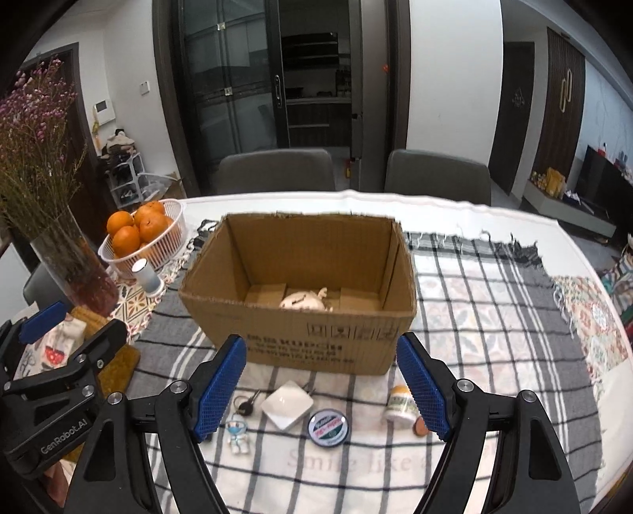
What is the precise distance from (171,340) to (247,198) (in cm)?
46.2

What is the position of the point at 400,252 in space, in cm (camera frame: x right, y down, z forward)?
(9.0, -2.2, 26.2)

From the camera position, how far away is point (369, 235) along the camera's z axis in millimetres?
307

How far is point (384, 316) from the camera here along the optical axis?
0.188 metres

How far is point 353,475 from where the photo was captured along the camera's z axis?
205 mm

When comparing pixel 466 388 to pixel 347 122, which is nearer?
pixel 466 388

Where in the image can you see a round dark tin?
(326, 428)

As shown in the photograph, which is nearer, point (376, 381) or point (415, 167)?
point (376, 381)

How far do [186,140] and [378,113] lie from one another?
1.349 meters

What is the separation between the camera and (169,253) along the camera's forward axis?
477mm

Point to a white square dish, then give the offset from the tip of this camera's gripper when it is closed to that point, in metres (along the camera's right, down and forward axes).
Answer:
[286, 403], offset (-0.041, 0.118, 0.126)

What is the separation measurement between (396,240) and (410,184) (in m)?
0.481

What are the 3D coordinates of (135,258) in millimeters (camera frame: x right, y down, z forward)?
(-392, -29, 408)

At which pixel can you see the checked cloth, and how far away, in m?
(495, 315), 0.342 m

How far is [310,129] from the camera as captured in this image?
293.1 centimetres

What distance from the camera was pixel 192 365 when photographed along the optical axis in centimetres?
31.1

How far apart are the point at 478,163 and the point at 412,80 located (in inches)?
29.97

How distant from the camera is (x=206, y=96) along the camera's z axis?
1.170 meters

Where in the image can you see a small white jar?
(400, 407)

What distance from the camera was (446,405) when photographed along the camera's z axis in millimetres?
64

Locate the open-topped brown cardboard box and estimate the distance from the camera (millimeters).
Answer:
(300,293), 349 millimeters

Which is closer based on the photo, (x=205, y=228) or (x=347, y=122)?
(x=205, y=228)
